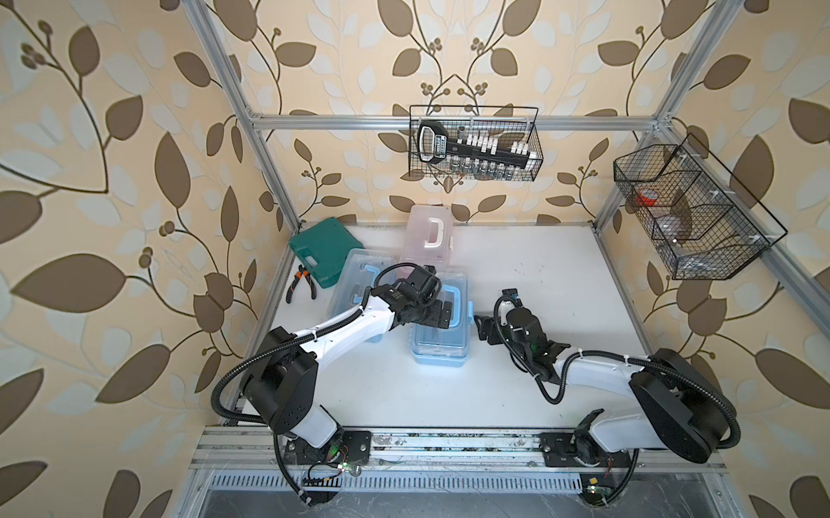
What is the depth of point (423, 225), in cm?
107.4
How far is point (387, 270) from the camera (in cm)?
81.0
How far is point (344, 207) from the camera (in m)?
1.20
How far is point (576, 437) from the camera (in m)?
0.69
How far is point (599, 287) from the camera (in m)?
1.04
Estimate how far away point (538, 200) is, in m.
1.18
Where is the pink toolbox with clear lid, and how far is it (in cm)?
(428, 237), 102.3 cm
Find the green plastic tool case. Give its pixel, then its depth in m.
(329, 243), 1.112 m
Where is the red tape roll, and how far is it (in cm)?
(646, 197), 82.0 cm
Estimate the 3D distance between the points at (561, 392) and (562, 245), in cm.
67.8
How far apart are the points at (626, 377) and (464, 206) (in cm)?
82.5
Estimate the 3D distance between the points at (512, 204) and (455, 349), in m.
0.62
